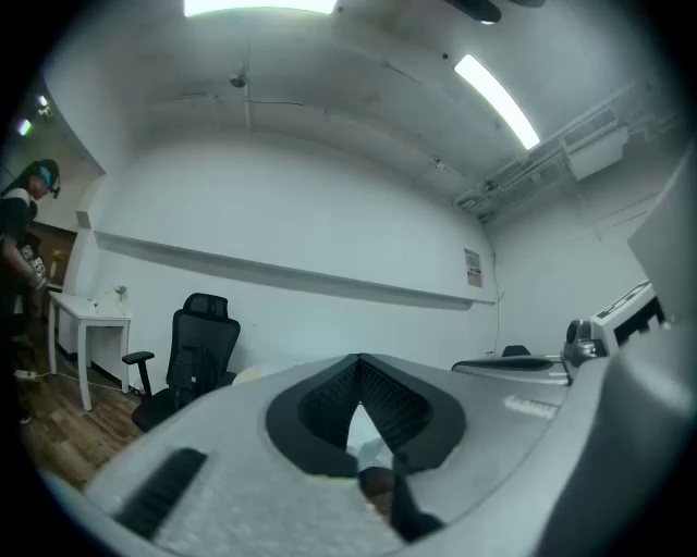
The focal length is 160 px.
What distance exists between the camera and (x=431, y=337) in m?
1.834

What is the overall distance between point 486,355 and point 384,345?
2.062m

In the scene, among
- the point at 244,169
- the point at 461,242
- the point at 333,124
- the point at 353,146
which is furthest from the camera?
the point at 461,242

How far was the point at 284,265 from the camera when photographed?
1.287 m

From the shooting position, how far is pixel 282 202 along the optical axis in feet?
4.565

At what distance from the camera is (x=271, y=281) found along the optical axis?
53.76 inches

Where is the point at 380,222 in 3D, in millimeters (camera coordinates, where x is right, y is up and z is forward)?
(314, 594, 1719)

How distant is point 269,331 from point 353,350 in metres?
0.781

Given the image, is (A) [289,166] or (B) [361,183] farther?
(B) [361,183]

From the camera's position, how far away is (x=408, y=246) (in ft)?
5.864

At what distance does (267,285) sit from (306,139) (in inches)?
71.08

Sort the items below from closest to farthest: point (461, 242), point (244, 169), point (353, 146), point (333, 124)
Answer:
point (244, 169) < point (333, 124) < point (353, 146) < point (461, 242)

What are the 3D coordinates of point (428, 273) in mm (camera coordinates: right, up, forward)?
(893, 39, 1809)

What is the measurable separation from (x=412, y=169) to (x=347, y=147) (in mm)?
911

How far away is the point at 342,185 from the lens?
5.445ft

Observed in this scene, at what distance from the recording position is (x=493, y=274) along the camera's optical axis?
7.957 feet

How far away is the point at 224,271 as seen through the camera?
4.049 feet

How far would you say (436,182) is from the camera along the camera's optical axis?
2.069 m

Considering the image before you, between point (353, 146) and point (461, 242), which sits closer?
point (353, 146)

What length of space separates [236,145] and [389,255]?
7.008ft

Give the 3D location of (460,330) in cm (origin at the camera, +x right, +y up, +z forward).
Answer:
(154.8, -76.3, 204.2)

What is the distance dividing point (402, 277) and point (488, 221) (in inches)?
101.52

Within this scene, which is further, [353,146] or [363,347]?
[353,146]
